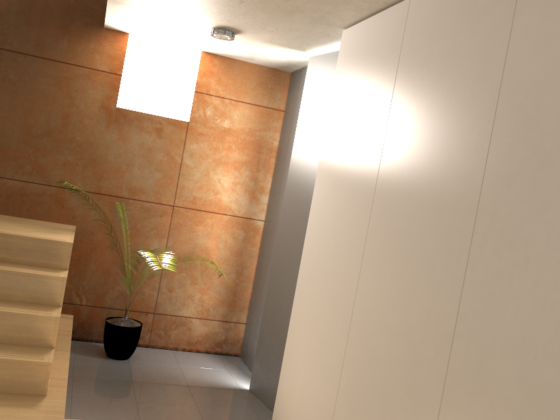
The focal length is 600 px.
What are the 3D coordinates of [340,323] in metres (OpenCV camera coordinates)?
(0.30, 0.57, 3.04)

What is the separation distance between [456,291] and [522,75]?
778mm

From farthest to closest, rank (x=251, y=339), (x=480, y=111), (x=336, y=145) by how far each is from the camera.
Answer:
(x=251, y=339) → (x=336, y=145) → (x=480, y=111)

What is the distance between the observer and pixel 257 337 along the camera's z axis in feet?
16.2

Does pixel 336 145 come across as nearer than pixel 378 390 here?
No

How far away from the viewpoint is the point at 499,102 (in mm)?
2138

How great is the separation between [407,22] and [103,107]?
2.78 meters

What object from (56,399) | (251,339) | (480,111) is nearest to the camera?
(480,111)

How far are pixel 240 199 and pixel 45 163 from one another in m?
1.61

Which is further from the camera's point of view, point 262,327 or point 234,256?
point 234,256

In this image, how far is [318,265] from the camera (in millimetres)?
3428

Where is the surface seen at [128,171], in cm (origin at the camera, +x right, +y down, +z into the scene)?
(-124, -32, 488)

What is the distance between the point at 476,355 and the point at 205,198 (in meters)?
3.37

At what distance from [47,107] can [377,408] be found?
3457 millimetres

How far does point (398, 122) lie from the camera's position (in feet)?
9.22

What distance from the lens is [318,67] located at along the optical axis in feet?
14.1

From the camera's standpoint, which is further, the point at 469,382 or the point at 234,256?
the point at 234,256

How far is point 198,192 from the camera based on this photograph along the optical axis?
5076mm

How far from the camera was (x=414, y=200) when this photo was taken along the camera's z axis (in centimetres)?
257

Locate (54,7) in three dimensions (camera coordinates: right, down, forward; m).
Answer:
(-1.75, -1.57, 4.61)

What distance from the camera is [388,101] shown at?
2932mm

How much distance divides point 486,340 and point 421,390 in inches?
16.3

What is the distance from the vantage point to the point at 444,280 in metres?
2.28
